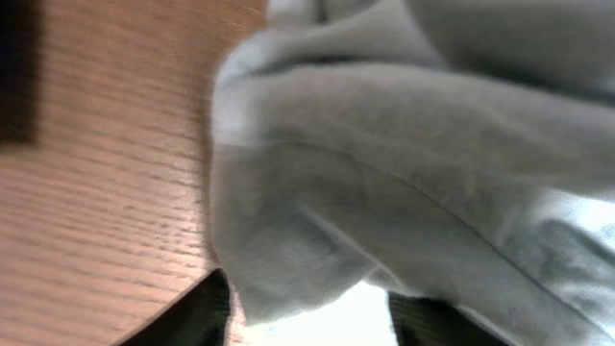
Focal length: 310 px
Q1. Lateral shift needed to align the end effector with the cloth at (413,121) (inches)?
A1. Right 1.0 inches.

